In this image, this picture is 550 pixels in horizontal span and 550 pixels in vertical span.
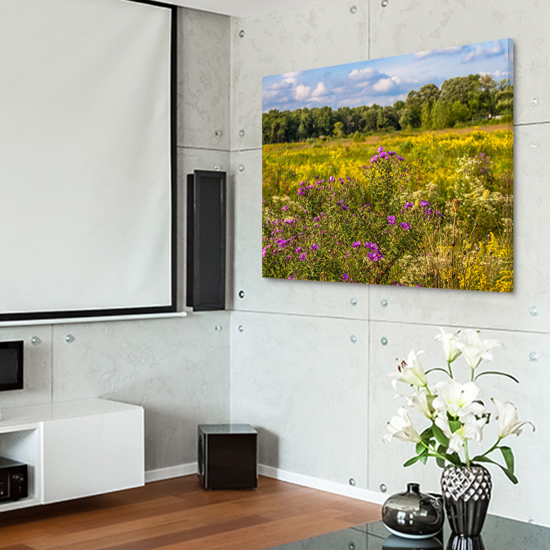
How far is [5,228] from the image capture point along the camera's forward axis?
14.8 ft

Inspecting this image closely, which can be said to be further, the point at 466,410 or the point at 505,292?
the point at 505,292

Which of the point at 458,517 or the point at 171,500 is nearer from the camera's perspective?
the point at 458,517

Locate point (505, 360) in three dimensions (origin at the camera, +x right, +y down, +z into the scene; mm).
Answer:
(1127, 415, 4141)

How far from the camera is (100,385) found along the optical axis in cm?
495

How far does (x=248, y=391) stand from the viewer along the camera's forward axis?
547 centimetres

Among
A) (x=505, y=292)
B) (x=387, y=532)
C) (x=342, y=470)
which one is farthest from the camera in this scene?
(x=342, y=470)

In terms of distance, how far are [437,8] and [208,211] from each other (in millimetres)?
1847

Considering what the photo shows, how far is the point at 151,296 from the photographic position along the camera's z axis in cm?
516

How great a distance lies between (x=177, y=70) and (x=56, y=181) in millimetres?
1113

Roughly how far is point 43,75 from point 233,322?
195 centimetres

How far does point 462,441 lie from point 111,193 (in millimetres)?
3139

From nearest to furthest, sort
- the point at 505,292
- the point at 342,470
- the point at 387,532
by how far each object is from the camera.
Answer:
the point at 387,532, the point at 505,292, the point at 342,470

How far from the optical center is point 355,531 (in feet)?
9.11

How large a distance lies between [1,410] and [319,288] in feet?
6.24

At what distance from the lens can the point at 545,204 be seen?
3.99 metres

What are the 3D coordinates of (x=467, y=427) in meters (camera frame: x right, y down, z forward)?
(0.53, 0.42, 2.31)

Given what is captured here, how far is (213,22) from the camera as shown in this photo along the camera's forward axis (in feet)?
17.9

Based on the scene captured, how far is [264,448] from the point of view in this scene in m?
5.37

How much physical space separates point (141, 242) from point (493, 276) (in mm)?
2115

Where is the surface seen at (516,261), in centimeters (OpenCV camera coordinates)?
(117, -7, 409)

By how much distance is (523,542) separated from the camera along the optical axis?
8.62 ft

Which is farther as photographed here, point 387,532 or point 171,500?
point 171,500
